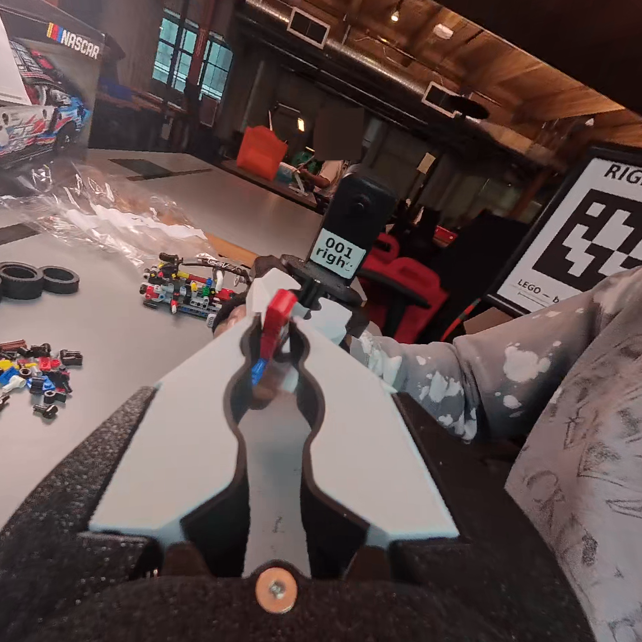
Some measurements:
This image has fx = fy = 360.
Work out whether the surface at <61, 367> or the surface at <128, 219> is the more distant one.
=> surface at <128, 219>
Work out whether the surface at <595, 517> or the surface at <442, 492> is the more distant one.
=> surface at <595, 517>
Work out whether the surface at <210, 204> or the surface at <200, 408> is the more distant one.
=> surface at <210, 204>
